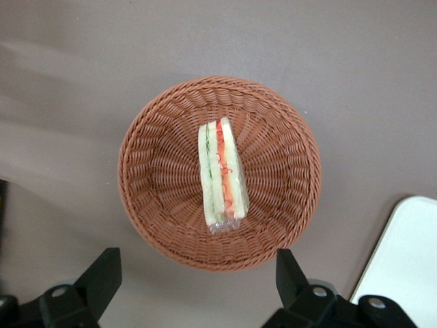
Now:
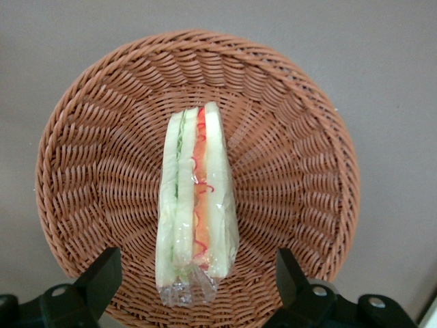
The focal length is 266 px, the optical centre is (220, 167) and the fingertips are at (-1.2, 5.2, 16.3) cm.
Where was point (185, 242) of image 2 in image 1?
[220, 200]
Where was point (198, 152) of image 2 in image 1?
[220, 150]
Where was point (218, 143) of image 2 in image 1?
[232, 143]
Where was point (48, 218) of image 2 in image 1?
[127, 199]
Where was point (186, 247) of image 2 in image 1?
[221, 203]
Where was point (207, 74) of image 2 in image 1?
[220, 99]
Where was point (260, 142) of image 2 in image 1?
[257, 138]
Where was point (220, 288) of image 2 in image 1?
[239, 237]
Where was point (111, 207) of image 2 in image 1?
[162, 190]
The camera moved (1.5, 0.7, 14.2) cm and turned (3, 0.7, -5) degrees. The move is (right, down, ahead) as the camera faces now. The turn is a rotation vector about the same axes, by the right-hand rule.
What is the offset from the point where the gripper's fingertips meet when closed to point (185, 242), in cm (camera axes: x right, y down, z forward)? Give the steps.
Same point in image 1: (220, 200)
Lens distortion: small
Without the rotation = (220, 200) rotated by (-3, -0.7, 5) degrees = (213, 214)
Shift in x = 213 - 185 = 28 px
Pixels from centre = 213 - 220 = -7 px
Depth = (focal length * move right - pixels from centre * move ahead) / shift = (266 * 1.5 - (-7) * 14.2) / 28 = (399 - (-99.4)) / 28 = 498.4 / 28 = 17.8 cm
Right of the camera = (x - centre x) * depth / focal length = (185 - 220) * 17.8 / 266 = -2.3 cm
Down from the camera = (y - centre y) * depth / focal length = (242 - 167) * 17.8 / 266 = 5.0 cm
From the fingertips = (right, down, depth) - fingertips = (-2.3, 5.0, 17.8) - (-1.2, 5.2, 16.3) = (-1.1, -0.2, 1.5) cm
If I closed now, would that point be between the fingertips? maybe
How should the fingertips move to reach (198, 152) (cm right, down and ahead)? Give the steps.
Same point in image 1: (220, 150)
Lens distortion: small
Without the rotation = (220, 150) rotated by (-3, -0.7, 5) degrees = (218, 164)
Shift in x = 218 - 198 = 20 px
Pixels from centre = 218 - 220 = -2 px
Depth = (focal length * move right - pixels from centre * move ahead) / shift = (266 * 1.5 - (-2) * 14.2) / 20 = (399 - (-28.4)) / 20 = 427.4 / 20 = 21.4 cm
Right of the camera = (x - centre x) * depth / focal length = (198 - 220) * 21.4 / 266 = -1.8 cm
Down from the camera = (y - centre y) * depth / focal length = (152 - 167) * 21.4 / 266 = -1.2 cm
From the fingertips = (right, down, depth) - fingertips = (-1.8, -1.2, 21.4) - (-1.2, 5.2, 16.3) = (-0.6, -6.4, 5.1) cm
If I closed now, would that point be between the fingertips? no
